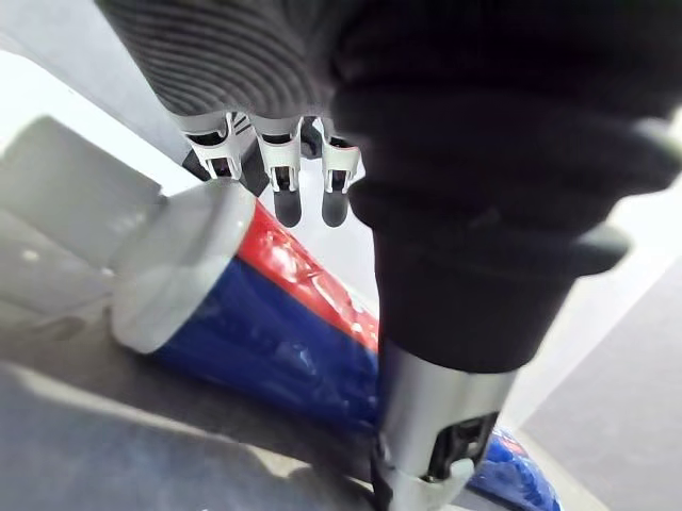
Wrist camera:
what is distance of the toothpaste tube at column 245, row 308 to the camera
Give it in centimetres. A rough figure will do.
7 centimetres
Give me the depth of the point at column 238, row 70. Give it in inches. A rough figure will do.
3 inches
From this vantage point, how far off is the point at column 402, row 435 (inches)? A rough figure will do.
3 inches
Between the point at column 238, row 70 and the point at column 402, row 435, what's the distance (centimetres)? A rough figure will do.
9 centimetres
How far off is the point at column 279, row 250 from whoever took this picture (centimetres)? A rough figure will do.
8 centimetres
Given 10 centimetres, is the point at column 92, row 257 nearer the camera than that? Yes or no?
Yes
